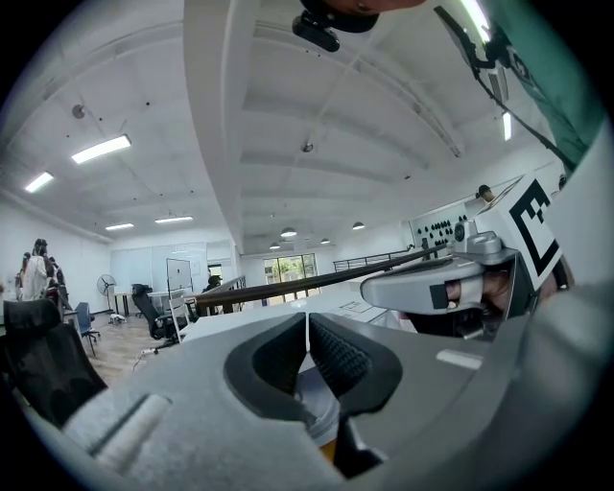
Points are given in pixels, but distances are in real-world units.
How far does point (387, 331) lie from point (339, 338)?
1.07 inches

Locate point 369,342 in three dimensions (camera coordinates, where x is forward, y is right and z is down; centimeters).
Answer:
(6.1, 3.2, 5.0)

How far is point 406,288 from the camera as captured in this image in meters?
0.116

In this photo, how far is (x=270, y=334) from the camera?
0.073 m

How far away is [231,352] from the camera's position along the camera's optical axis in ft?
0.178

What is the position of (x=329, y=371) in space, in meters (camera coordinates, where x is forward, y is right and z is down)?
(0.077, 0.015, 0.086)

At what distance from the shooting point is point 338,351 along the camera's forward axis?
7.1cm

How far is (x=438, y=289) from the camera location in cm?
9.2

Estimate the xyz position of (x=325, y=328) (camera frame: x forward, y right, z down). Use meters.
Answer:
(0.081, 0.012, 0.053)

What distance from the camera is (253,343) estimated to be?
6.3cm

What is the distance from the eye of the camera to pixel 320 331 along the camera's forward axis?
0.085m

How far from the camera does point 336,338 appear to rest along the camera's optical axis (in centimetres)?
7.2

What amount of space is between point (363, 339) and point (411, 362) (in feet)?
0.085

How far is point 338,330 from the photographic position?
0.076m
